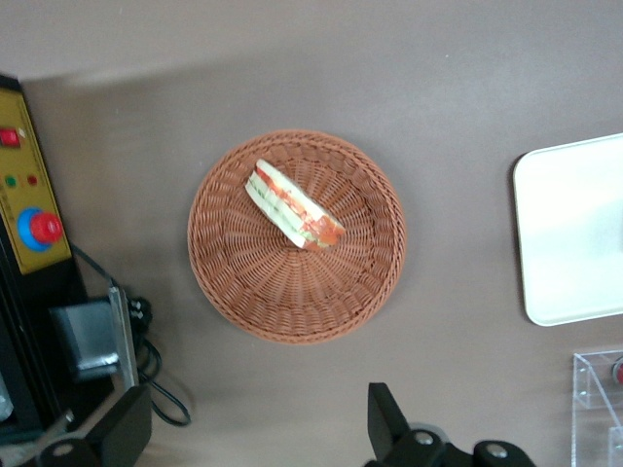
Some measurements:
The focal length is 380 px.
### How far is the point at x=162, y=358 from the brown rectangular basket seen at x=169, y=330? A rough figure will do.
I can't spot any brown rectangular basket.

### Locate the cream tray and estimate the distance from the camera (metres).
x=574, y=233, 0.55 meters

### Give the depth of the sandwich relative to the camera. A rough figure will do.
0.47 meters

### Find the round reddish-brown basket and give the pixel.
x=243, y=312

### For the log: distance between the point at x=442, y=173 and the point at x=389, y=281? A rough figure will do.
0.17 meters

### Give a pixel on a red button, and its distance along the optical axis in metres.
x=34, y=229, 0.48 meters

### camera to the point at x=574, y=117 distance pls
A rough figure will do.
0.52 meters

